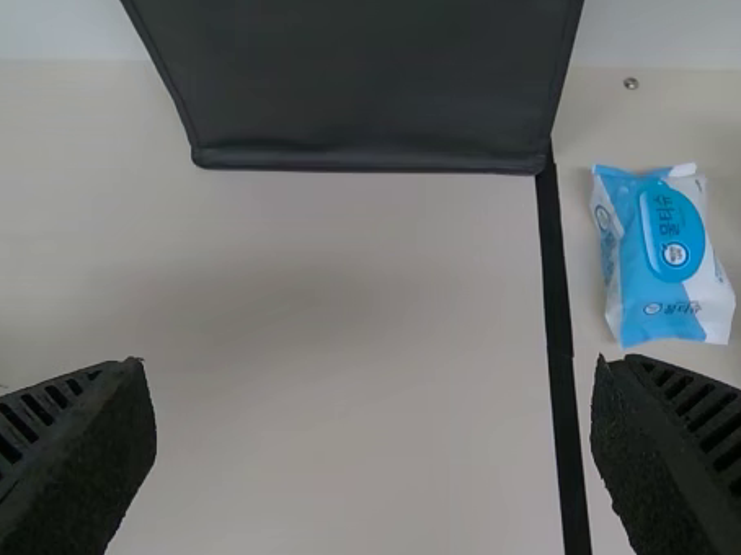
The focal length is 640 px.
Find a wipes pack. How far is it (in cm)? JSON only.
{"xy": [666, 281], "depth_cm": 43.9}
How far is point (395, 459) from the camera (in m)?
0.440
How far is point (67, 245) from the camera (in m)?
0.508
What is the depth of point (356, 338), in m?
0.477
